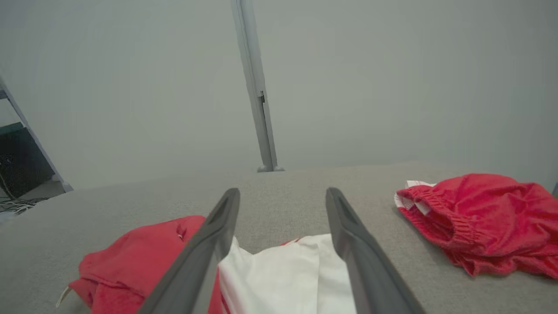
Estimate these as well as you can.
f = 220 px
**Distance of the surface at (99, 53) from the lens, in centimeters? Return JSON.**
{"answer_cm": 71.0}

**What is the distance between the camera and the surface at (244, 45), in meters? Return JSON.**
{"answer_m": 0.642}

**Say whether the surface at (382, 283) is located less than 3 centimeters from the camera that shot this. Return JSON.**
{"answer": false}

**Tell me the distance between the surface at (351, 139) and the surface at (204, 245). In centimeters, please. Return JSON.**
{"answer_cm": 70.1}

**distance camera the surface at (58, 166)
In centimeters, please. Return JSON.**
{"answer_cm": 96.7}

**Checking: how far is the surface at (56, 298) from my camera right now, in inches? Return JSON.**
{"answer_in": 9.3}

